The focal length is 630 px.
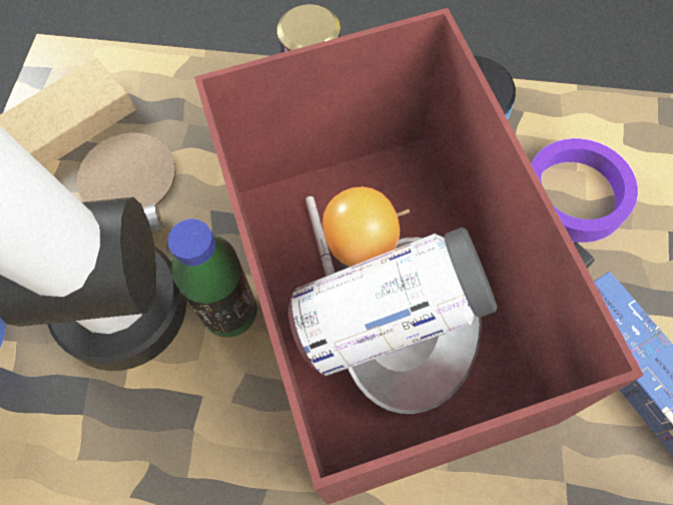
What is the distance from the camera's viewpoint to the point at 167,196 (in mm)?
621

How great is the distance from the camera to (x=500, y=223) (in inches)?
19.80

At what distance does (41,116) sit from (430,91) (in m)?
0.38

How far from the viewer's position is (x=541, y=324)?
1.583 feet

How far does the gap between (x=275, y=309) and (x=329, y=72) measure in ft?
0.69

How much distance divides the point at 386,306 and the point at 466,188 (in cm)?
19.5

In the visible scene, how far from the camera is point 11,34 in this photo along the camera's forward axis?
4.974 ft

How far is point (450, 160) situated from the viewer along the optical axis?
0.58m

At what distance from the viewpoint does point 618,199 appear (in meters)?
0.60

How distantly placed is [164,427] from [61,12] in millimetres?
1351

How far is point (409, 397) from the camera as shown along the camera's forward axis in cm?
51.4

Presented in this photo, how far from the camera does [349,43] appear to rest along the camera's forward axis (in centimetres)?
48.1

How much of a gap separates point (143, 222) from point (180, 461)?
0.20 m

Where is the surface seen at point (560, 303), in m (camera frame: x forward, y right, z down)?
(0.438, 0.155, 0.035)

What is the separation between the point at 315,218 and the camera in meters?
0.59

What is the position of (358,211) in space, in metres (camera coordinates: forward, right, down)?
(0.444, 0.015, -0.028)

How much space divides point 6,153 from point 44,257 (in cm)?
8.1

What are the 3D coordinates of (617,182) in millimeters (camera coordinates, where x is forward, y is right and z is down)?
(601, 266, -66)
